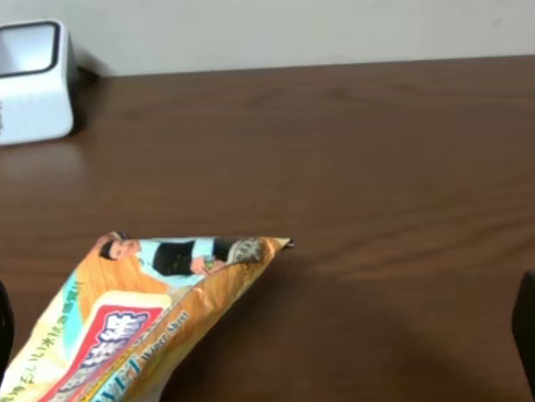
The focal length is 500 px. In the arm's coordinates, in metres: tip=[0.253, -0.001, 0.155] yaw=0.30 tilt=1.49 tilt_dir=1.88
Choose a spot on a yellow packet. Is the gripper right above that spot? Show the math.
Yellow packet: at (152, 289)
Going straight down, the gripper lands: below the image
Error right in the image ≈ -0.061 m
Error up in the image ≈ 0.117 m
Image right, in the arm's axes = (cos(yaw), sin(yaw)) = (cos(0.30), sin(0.30)) = (0.955, 0.296)
Image up, in the arm's axes = (-sin(yaw), cos(yaw)) = (-0.296, 0.955)
Move = error right · image right + error up · image up = -0.061 · (0.955, 0.296) + 0.117 · (-0.296, 0.955) = (-0.093, 0.094) m
New position = tip + move = (0.253, -0.001) + (-0.093, 0.094) = (0.160, 0.093) m
Length of the move = √((-0.093)² + 0.094²) = 0.132 m
Lined up (within 0.02 m)? 0.132 ≥ 0.02, so no
